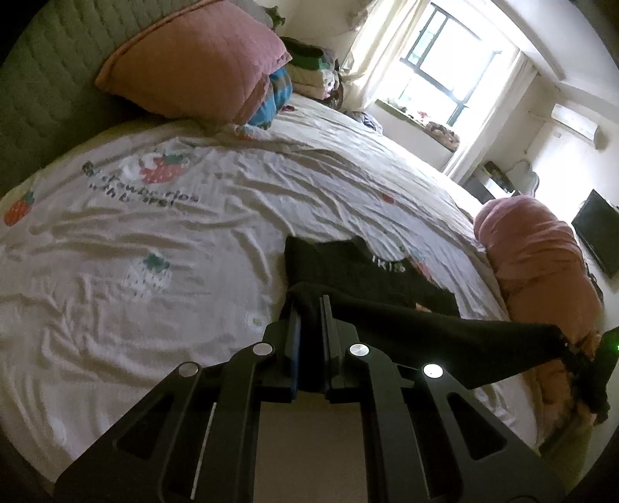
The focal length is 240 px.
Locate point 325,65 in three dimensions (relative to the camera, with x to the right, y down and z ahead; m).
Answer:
(0.123, -1.373, 1.423)

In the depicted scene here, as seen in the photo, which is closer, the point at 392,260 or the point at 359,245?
the point at 359,245

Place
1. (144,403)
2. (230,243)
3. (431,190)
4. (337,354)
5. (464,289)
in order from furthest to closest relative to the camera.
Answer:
(431,190), (464,289), (230,243), (337,354), (144,403)

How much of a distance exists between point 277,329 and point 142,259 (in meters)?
0.257

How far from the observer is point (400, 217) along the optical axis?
64.3cm

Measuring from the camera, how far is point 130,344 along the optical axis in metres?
0.176

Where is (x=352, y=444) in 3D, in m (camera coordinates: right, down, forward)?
(0.048, 0.219, 0.195)

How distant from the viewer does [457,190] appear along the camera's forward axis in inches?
58.43

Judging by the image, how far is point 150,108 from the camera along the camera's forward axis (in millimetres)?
418

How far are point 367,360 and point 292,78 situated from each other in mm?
1837

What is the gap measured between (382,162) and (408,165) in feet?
1.144

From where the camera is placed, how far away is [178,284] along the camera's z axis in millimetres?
257

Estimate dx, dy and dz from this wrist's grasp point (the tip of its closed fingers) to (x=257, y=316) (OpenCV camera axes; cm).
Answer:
(-6.2, 5.0, 15.0)

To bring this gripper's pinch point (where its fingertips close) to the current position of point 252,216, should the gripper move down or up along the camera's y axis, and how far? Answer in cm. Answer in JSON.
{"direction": "up", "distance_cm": 8.8}

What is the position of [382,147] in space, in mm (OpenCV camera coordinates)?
(427, -582, 1266)

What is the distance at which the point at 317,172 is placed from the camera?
60.7 centimetres

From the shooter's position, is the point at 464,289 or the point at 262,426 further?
the point at 464,289

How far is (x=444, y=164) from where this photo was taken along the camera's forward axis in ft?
8.578

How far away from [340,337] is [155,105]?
0.635 metres

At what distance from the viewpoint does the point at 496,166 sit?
241.4cm

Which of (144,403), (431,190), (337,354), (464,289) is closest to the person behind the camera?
(144,403)

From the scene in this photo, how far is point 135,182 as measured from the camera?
0.330m

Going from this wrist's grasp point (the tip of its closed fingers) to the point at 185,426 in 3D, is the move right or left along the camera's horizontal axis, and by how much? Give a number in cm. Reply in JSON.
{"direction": "left", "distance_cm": 3.2}

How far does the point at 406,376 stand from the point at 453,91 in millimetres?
3953

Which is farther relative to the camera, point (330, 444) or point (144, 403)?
point (330, 444)

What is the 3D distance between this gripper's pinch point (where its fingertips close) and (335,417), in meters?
0.179

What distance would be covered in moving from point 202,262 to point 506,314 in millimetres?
823
